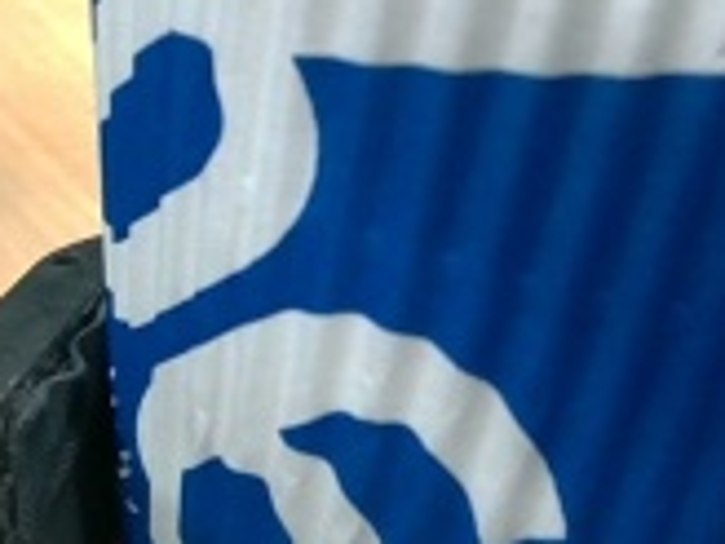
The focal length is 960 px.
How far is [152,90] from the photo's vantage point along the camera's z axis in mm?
58

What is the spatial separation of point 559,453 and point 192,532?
2.7cm

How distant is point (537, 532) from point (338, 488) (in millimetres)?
12

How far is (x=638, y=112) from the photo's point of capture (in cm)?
4.8

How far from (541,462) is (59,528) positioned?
1.55 inches

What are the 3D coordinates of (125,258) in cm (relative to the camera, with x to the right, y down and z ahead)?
(-1.6, -0.1, 6.6)

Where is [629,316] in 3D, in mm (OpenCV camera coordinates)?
(15, 2, 51)

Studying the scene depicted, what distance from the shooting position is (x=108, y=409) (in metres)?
0.081

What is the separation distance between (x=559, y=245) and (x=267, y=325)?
1.8 cm

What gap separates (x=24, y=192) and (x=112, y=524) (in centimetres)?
36.0

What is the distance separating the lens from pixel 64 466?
7.4 cm

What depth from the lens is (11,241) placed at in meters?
0.393

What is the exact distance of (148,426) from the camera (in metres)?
0.069

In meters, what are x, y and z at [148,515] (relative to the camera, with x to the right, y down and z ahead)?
(-0.016, 0.018, 0.072)

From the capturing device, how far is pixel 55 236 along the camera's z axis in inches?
15.52

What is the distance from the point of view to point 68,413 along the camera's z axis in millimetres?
75

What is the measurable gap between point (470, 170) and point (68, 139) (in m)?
0.424

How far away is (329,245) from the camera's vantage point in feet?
0.176
